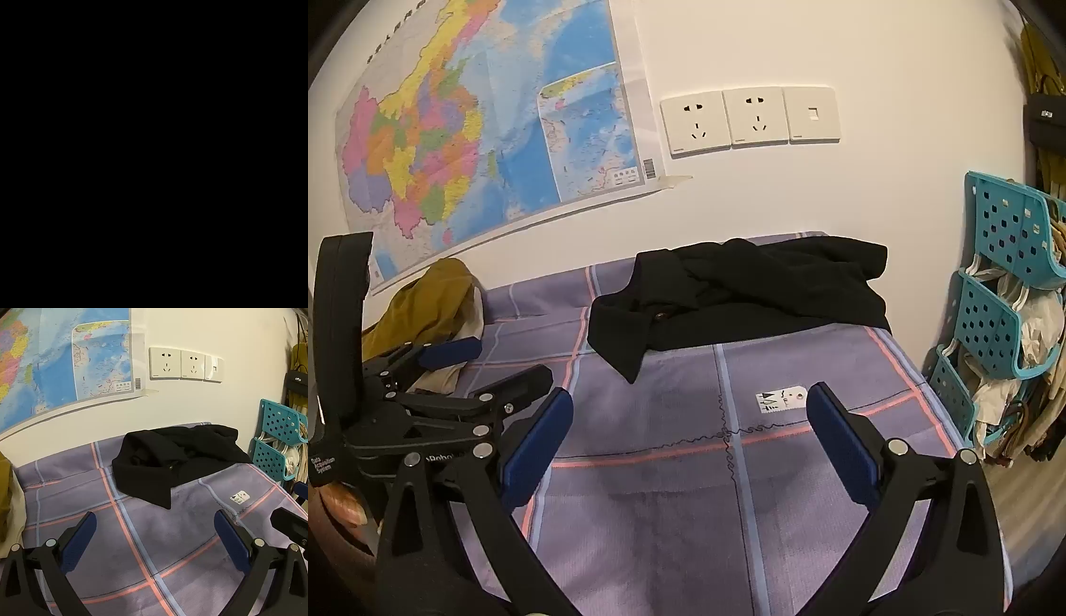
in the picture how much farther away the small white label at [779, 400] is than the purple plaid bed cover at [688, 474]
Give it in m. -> 0.039m.
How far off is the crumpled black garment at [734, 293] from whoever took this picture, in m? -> 0.316m.
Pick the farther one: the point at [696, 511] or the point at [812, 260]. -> The point at [812, 260].
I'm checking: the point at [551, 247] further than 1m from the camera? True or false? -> False.
